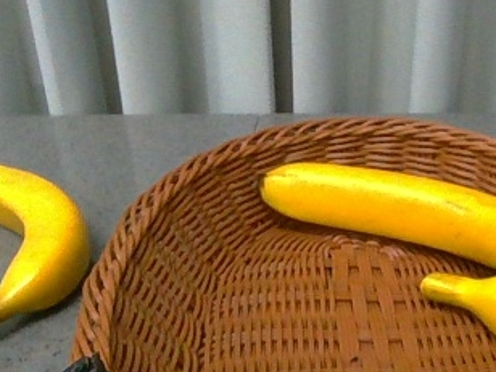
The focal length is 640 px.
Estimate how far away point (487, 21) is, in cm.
62.7
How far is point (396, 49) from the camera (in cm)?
64.3
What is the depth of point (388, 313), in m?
0.34
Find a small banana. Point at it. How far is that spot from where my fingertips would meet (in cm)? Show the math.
Where the fingertips would meet: pixel (347, 367), depth: about 10.0 cm
Small banana: pixel (477, 224), depth: about 34.9 cm
Forward = object depth - fingertip depth = 34.9 - 10.0 = 24.9 cm
Right of the fingertips: about 9.0 cm
Down from the fingertips: about -2.2 cm
Straight-line distance = sqrt(forward^2 + right^2 + down^2) = sqrt(24.9^2 + 9.0^2 + (-2.2)^2) = 26.6 cm
